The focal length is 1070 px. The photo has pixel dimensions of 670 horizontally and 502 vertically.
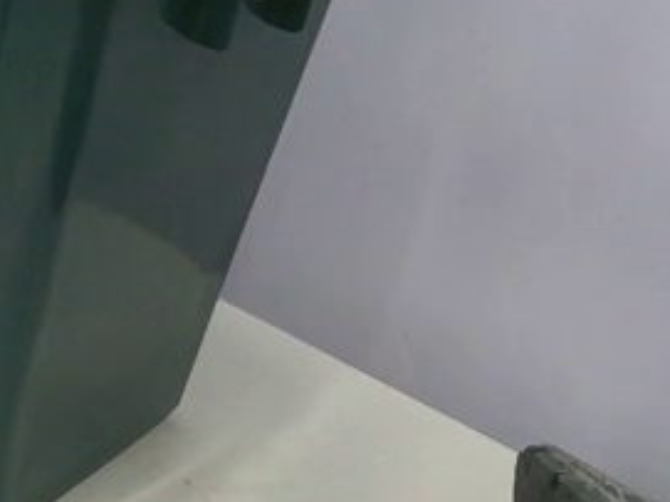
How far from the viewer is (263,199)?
0.904 metres

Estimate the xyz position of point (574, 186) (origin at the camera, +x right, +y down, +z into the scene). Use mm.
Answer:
(171, -45, 800)

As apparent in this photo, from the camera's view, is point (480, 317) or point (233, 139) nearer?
point (233, 139)

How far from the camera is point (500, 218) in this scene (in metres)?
0.829

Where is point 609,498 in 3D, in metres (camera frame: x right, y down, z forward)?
(0.029, 0.027, 0.117)

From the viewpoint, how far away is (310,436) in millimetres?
745

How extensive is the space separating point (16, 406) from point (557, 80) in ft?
1.516

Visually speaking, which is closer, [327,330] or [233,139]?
[233,139]

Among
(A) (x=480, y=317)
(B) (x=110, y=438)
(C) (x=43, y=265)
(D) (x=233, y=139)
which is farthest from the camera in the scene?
(A) (x=480, y=317)

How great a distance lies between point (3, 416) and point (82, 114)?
16.4 centimetres

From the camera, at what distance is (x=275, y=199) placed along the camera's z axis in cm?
90.0

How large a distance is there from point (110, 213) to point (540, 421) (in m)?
0.486

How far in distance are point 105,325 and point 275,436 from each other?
0.735 feet

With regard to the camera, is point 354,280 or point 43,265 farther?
point 354,280

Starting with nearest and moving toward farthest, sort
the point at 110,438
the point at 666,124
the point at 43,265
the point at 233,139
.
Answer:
the point at 43,265
the point at 233,139
the point at 110,438
the point at 666,124

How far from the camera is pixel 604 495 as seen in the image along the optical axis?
117 millimetres

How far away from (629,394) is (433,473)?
0.578 ft

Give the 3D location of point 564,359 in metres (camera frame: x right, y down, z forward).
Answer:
(0.174, 0.085, 0.839)

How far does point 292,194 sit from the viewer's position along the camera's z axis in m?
0.892

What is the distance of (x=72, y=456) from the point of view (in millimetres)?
591

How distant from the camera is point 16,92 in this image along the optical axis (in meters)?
0.423

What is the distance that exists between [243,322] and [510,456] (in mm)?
231

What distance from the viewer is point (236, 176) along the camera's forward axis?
23.65 inches
